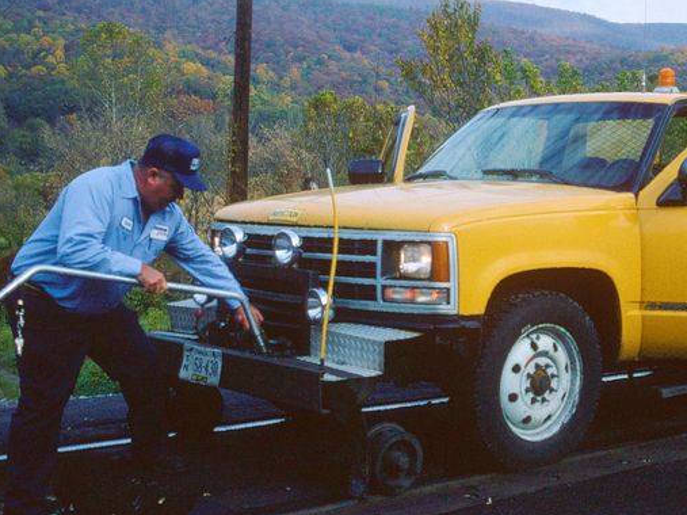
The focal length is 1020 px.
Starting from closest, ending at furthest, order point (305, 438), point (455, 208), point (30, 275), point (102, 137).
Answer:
1. point (30, 275)
2. point (455, 208)
3. point (305, 438)
4. point (102, 137)

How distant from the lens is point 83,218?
4592mm

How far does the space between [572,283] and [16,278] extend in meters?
2.95

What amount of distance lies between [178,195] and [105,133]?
3282 cm

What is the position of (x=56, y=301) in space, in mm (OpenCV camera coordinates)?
(-1284, 199, 4767)

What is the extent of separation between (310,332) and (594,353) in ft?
5.26

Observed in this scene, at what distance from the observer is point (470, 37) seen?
4071 cm

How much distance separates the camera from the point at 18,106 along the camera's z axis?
63.6 metres

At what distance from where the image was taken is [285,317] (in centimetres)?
527

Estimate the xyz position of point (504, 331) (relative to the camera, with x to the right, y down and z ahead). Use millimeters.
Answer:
(817, 375, 5126)

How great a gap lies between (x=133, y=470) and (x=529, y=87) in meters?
45.3

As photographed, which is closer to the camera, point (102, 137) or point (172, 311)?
point (172, 311)

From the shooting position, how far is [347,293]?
17.2ft

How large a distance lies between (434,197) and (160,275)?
5.31 ft

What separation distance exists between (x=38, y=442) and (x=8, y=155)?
61.0m

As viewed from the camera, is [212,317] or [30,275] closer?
[30,275]

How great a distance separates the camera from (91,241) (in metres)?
4.58

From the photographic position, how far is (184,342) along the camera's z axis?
5464 millimetres

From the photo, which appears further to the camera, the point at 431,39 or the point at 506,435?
the point at 431,39

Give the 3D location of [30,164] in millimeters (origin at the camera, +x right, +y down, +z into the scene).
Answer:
(-18398, -5489, 62948)

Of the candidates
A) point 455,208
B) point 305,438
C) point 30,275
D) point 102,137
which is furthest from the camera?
point 102,137

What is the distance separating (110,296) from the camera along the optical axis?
491 centimetres

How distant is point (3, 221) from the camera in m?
43.7
